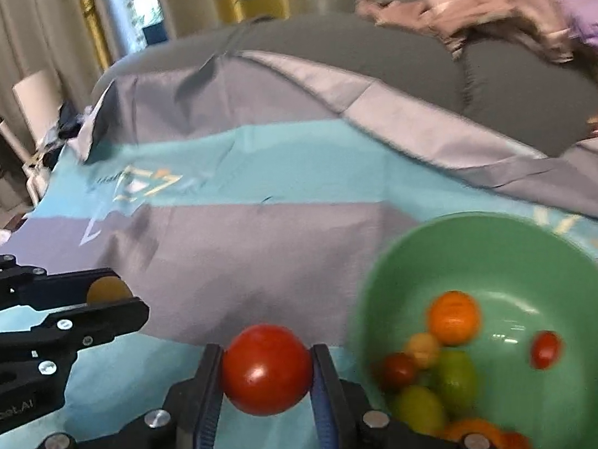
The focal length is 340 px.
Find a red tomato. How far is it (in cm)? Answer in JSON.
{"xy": [266, 370], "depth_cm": 10.1}
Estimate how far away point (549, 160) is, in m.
0.32
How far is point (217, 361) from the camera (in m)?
0.11
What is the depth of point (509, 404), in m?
0.18
